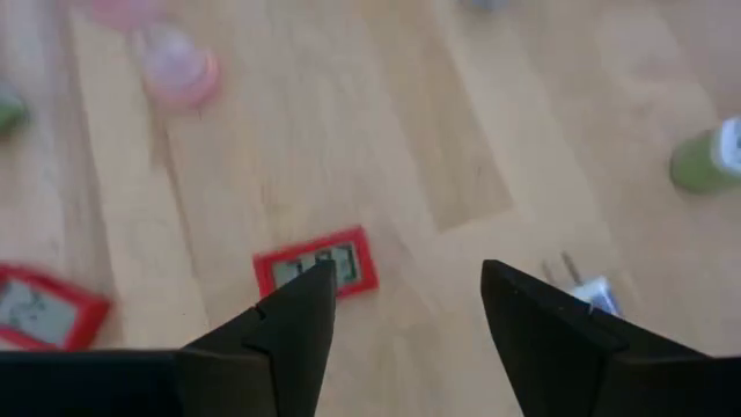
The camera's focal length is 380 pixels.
> If the small red timer at pixel (52, 313) should be pushed away from the red clock at pixel (343, 248), do the fingers go on its right or left side in the camera image?
Right.
> I want a half-size crop that excludes the small red timer at pixel (52, 313). Which half do I discard, left or right?
Left.
